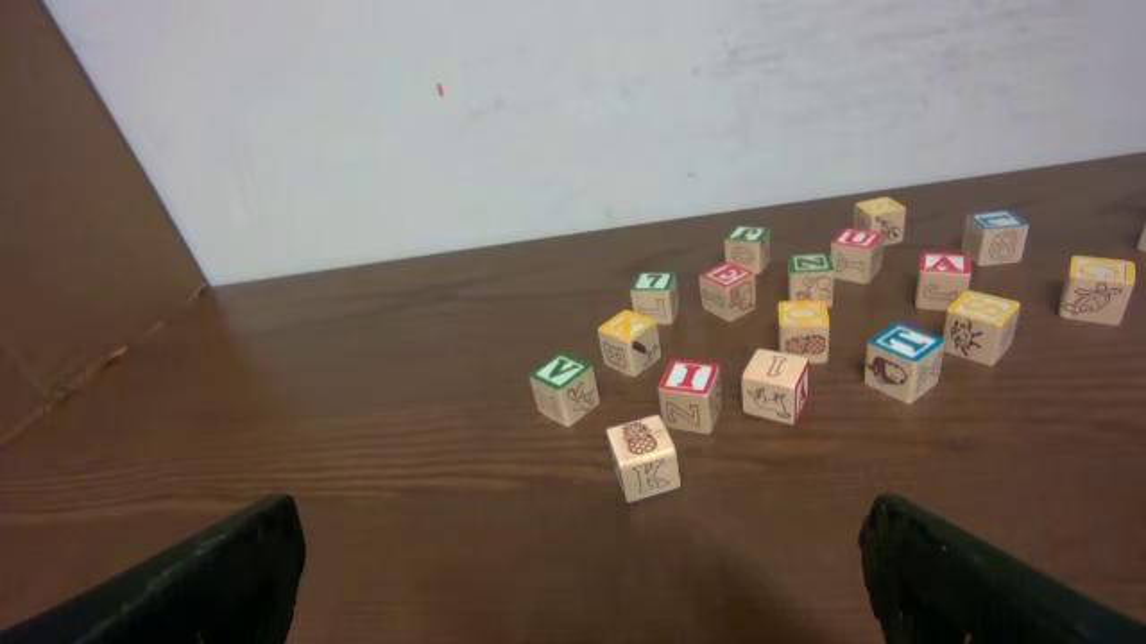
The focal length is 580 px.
> Suppose the image were accidentally flipped horizontally. Would the tan cube at pixel column 647, row 466 then show up to the right or left of the block at pixel column 1100, row 279?
right
> A horizontal scan of the image sees the tan cube at pixel column 647, row 466 before the block at pixel column 1100, row 279. At which edge, right or left, does the scan finish?
right
